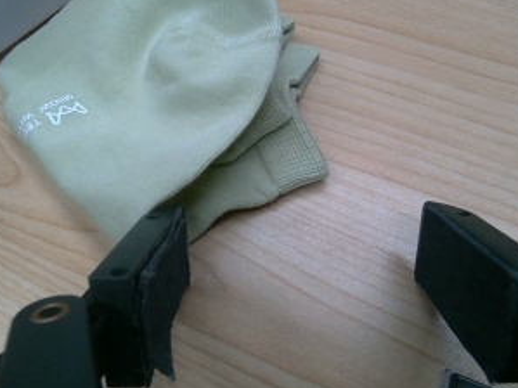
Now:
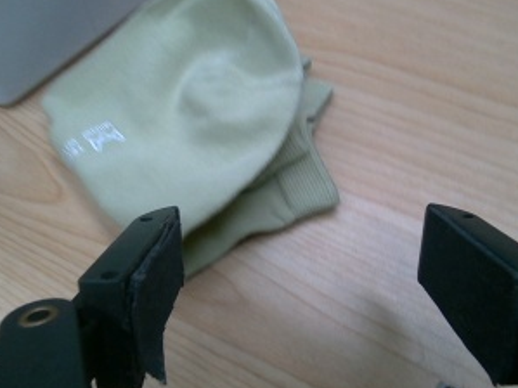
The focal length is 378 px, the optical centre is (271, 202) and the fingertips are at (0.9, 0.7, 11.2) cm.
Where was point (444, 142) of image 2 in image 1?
[442, 107]
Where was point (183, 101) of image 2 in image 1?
[150, 67]
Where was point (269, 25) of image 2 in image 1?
out of view
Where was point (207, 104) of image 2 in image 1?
[176, 68]
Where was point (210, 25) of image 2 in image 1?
out of view
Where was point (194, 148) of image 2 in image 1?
[163, 116]
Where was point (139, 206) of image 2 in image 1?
[100, 184]
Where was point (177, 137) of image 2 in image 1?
[144, 106]
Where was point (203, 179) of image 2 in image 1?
[172, 150]
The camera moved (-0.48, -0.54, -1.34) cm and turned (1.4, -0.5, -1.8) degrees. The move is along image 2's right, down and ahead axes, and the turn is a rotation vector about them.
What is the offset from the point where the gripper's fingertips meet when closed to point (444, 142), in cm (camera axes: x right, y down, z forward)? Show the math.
Same point in image 1: (442, 107)
Lens distortion: small
Corrected for the turn = (442, 107) rotated by (-1.4, 0.5, 1.8) degrees = (448, 122)
Shift in y = 122 − 142 = -20 px
Pixels from centre = 122 − 202 = -80 px
Depth = (focal length × move down − pixels from centre × move ahead) ÷ shift = (378 × (-0.54) − (-80) × (-1.34)) ÷ (-20) = (-204.12 − 107.2) ÷ (-20) = -311.32 ÷ (-20) = 15.6 cm
Right of the camera = (x − centre x) × depth ÷ focal length = (444 − 271) × 15.6 ÷ 378 = 7.1 cm
Down from the camera = (y − centre y) × depth ÷ focal length = (142 − 202) × 15.6 ÷ 378 = -2.5 cm
Offset = (right, down, depth) − fingertips = (7.1, -2.5, 15.6) − (0.9, 0.7, 11.2) = (6.2, -3.2, 4.4) cm
Between the fingers? no
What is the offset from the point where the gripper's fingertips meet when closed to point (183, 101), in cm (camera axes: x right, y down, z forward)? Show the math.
Same point in image 1: (150, 67)
Lens distortion: small
Corrected for the turn = (150, 67) rotated by (-1.4, 0.5, 1.8) degrees = (159, 74)
Shift in y = 74 − 101 = -27 px
Pixels from centre = 74 − 202 = -128 px
Depth = (focal length × move down − pixels from centre × move ahead) ÷ shift = (378 × (-0.54) − (-128) × (-1.34)) ÷ (-27) = (-204.12 − 171.52) ÷ (-27) = -375.64 ÷ (-27) = 13.9 cm
Right of the camera = (x − centre x) × depth ÷ focal length = (183 − 271) × 13.9 ÷ 378 = -3.2 cm
Down from the camera = (y − centre y) × depth ÷ focal length = (101 − 202) × 13.9 ÷ 378 = -3.7 cm
Offset = (right, down, depth) − fingertips = (-3.2, -3.7, 13.9) − (0.9, 0.7, 11.2) = (-4.1, -4.4, 2.7) cm
Between the fingers? no
